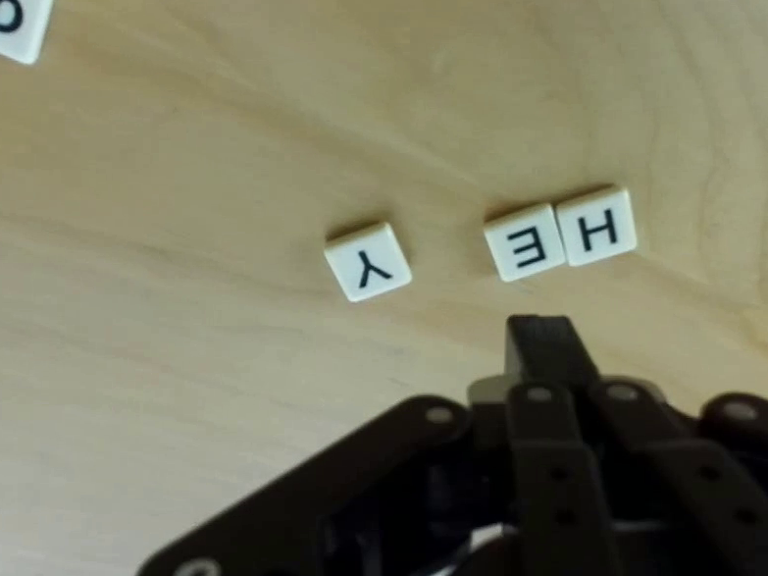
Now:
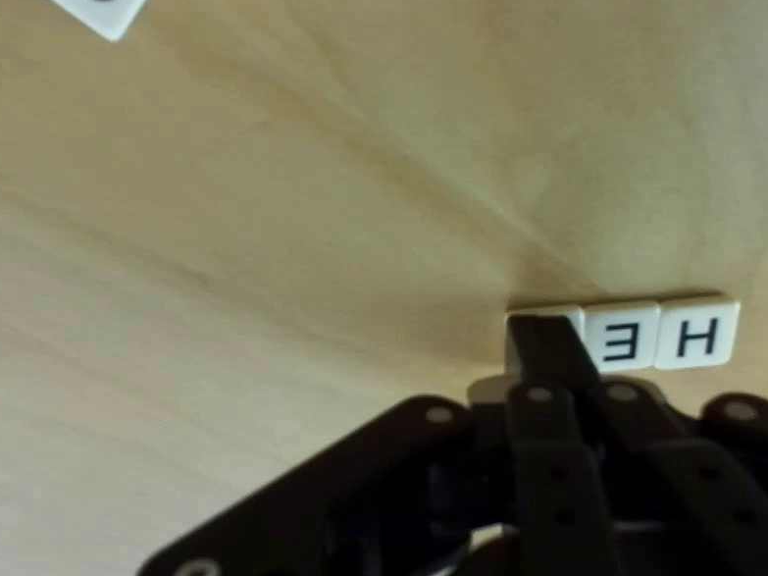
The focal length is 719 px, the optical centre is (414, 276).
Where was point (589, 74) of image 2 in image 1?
[440, 7]
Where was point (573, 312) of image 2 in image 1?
[490, 225]
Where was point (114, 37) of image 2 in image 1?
[29, 61]
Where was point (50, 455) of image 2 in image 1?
[83, 425]
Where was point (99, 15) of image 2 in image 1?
[11, 44]
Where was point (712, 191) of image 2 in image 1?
[587, 91]
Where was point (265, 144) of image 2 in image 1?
[179, 126]
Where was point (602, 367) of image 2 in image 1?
[531, 270]
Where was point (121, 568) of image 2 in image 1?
[169, 515]
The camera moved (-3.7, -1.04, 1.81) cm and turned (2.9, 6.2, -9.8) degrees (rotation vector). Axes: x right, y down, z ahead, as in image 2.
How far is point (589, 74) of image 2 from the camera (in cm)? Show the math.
Same point in image 1: (440, 7)
Lens distortion: small
Without the rotation = (440, 7) rotated by (-2.9, -6.2, 9.8) degrees = (404, 50)
Disparity in x = 404 − 589 = -185 px
Pixels from centre = 404 − 414 = -10 px
Depth = (focal length × move right − pixels from centre × move ahead) ÷ disparity = (719 × (-3.7) − (-10) × 1.81) ÷ (-185) = (-2660.3 − (-18.1)) ÷ (-185) = -2642.2 ÷ (-185) = 14.3 cm
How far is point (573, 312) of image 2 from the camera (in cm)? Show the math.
Same point in image 1: (490, 225)
Lens distortion: small
Without the rotation = (490, 225) rotated by (-2.9, -6.2, 9.8) degrees = (417, 268)
Disparity in x = 417 − 573 = -156 px
Pixels from centre = 417 − 414 = 3 px
Depth = (focal length × move right − pixels from centre × move ahead) ÷ disparity = (719 × (-3.7) − 3 × 1.81) ÷ (-156) = (-2660.3 − 5.43) ÷ (-156) = -2665.73 ÷ (-156) = 17.1 cm
